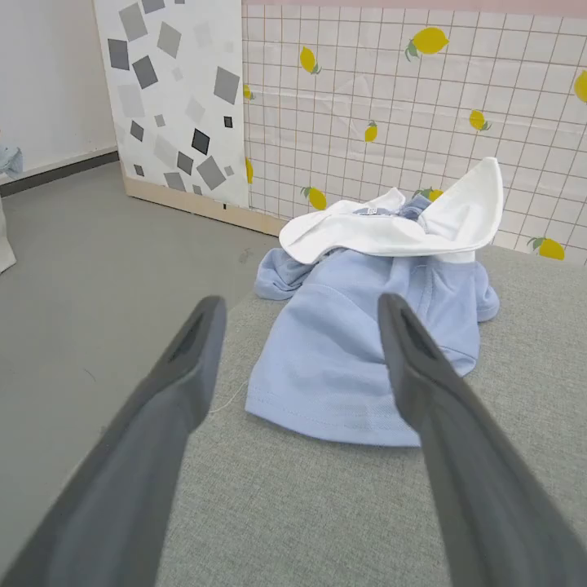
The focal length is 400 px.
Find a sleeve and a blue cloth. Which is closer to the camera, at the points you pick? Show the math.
Sleeve: at (281, 271), depth ≈ 41.6 cm
Blue cloth: at (321, 390), depth ≈ 27.2 cm
Comparison: 27.2 < 41.6
Closer: blue cloth
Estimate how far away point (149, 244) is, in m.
1.273
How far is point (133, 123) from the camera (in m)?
1.345
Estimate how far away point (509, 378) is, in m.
0.296
